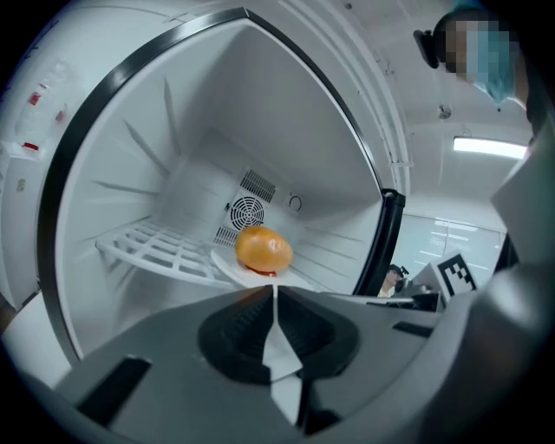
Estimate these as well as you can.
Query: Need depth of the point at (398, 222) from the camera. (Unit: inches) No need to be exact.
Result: 9 inches
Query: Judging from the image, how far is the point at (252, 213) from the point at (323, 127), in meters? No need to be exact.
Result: 0.22 meters
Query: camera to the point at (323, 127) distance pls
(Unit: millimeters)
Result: 154 millimeters
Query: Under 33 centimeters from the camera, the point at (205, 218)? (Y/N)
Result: Y
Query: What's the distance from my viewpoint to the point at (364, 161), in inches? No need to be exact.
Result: 7 inches
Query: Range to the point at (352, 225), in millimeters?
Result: 276 millimeters
